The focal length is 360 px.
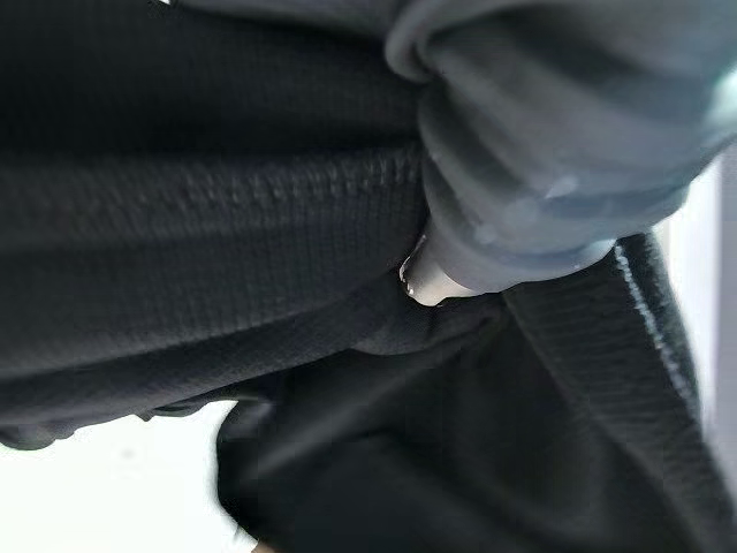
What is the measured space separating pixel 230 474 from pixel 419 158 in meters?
0.16

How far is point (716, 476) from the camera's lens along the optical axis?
91 millimetres

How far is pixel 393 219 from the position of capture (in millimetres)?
68

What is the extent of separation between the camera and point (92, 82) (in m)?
0.05

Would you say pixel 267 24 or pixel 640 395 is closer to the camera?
pixel 267 24

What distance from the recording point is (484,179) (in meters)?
0.07

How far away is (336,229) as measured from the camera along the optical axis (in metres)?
0.06

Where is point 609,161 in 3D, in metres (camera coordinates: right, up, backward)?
(0.040, 0.024, -0.062)

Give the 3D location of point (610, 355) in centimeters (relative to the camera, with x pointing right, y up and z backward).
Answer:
(5.3, -1.3, -8.0)

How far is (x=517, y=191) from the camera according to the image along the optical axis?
0.07m

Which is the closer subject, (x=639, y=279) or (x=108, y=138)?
(x=108, y=138)

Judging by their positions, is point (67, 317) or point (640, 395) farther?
point (640, 395)

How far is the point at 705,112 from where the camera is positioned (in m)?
0.04

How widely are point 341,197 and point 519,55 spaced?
4.6cm

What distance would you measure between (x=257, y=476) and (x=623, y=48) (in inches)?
7.81

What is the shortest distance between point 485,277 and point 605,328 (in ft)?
0.10

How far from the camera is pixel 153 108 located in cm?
5.1

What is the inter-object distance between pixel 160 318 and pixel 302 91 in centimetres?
4.5

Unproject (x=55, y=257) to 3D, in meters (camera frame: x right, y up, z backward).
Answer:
(-0.044, 0.006, -0.049)

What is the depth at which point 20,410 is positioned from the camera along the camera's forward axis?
0.207 ft
